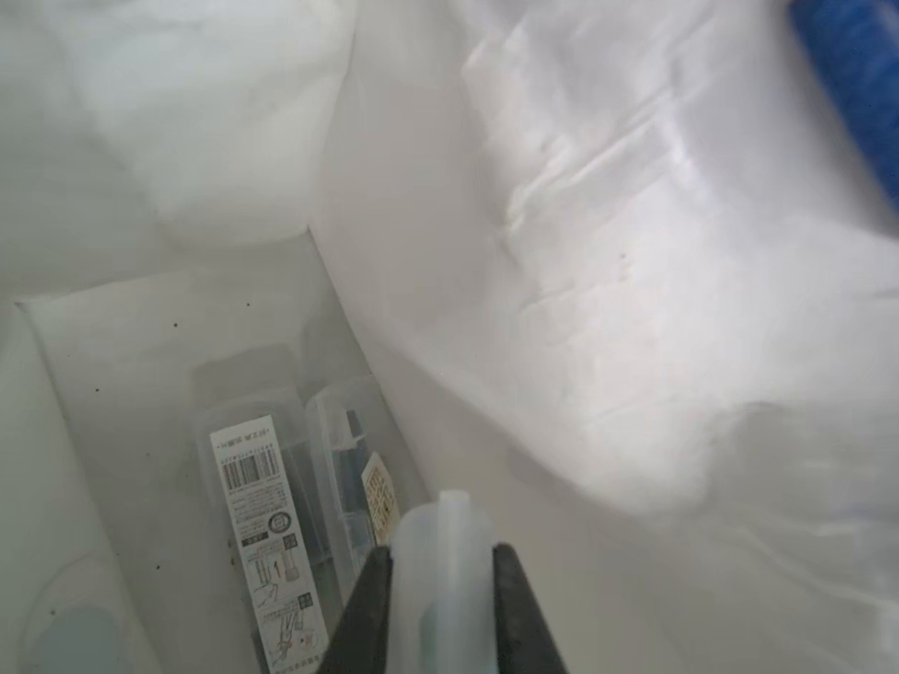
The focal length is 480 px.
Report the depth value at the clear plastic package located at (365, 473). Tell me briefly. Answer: Close to 20.4 cm.
